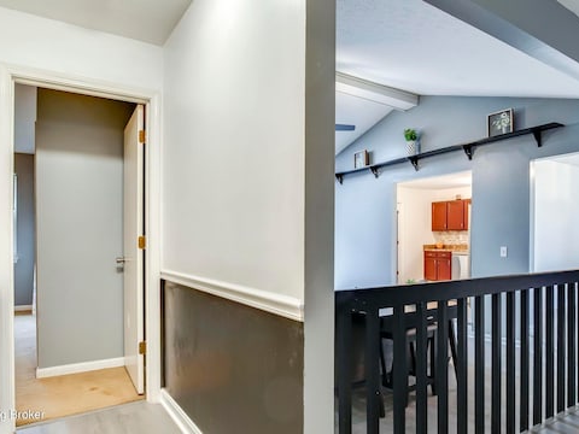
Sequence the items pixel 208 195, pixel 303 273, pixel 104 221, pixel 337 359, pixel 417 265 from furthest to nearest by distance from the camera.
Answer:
1. pixel 417 265
2. pixel 104 221
3. pixel 208 195
4. pixel 337 359
5. pixel 303 273

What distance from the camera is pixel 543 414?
8.27 ft

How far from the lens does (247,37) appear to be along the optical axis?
1.74m

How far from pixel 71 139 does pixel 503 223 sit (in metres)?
4.54

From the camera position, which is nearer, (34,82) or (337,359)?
(337,359)

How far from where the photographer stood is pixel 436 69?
3861 millimetres

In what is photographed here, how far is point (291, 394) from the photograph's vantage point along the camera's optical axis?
1.40 metres

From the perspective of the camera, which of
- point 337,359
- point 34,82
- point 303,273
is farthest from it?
point 34,82

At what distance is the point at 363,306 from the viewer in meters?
1.60

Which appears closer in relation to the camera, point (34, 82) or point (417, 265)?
point (34, 82)

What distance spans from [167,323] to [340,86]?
3.31 meters

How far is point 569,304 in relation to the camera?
2.59 meters

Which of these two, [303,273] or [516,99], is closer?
[303,273]

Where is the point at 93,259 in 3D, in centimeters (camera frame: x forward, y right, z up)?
(372, -172, -38)

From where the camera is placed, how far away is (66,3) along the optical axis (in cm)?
243

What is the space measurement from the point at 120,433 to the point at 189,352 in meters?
0.62

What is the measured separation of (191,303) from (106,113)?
2262 millimetres

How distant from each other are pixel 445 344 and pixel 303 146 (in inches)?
47.3

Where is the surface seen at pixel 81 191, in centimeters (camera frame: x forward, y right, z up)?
(369, -181, 23)

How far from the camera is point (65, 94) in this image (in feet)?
12.0

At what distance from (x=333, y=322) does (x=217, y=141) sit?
1.09m

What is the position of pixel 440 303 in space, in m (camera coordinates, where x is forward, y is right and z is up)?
(1.84, 0.70, -0.40)

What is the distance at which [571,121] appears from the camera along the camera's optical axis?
3.96 metres
